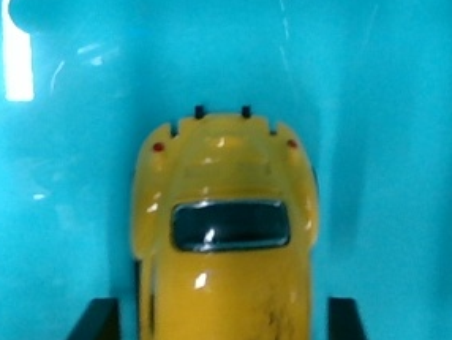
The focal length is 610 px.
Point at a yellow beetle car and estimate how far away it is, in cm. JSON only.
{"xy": [226, 200], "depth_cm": 13.7}
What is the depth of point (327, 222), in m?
0.172
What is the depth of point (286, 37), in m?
0.158
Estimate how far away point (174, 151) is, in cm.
14.4
